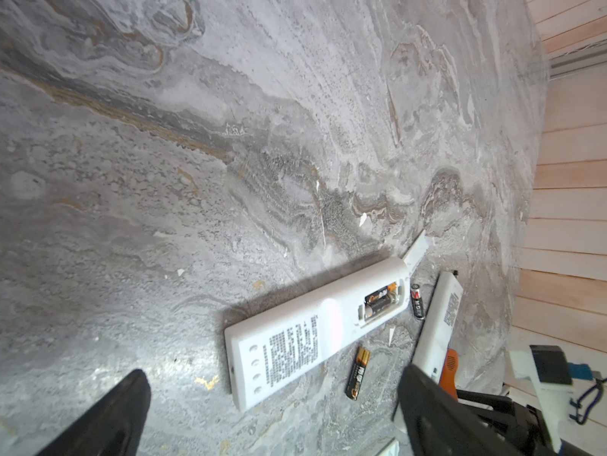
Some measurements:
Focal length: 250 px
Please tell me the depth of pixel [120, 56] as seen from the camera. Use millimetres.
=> About 106 millimetres from the camera.
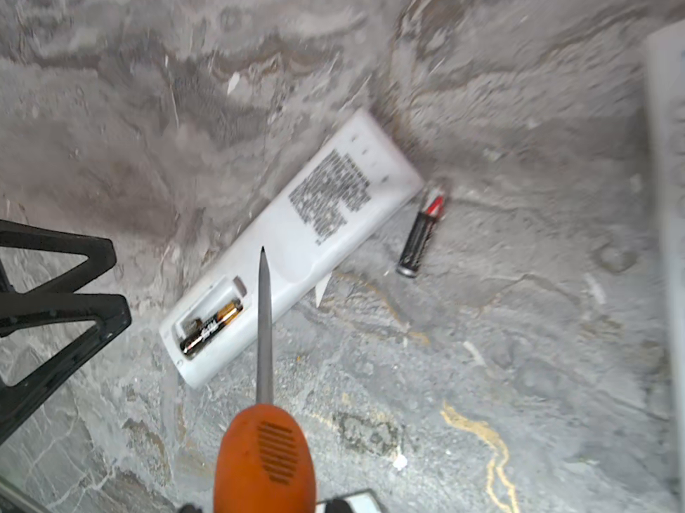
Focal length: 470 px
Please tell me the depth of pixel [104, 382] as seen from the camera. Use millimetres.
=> About 339 millimetres from the camera.
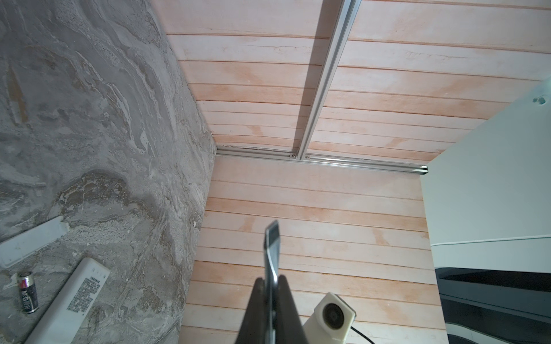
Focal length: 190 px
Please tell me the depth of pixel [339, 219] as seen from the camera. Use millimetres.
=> About 824 millimetres from the camera.
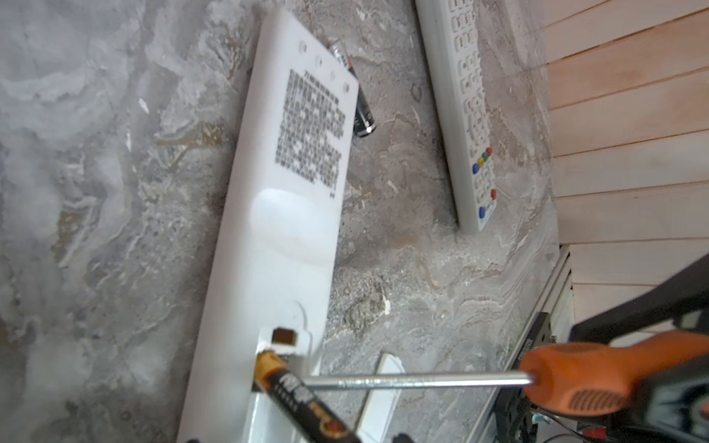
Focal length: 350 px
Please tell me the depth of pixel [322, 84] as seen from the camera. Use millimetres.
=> About 139 millimetres from the camera.
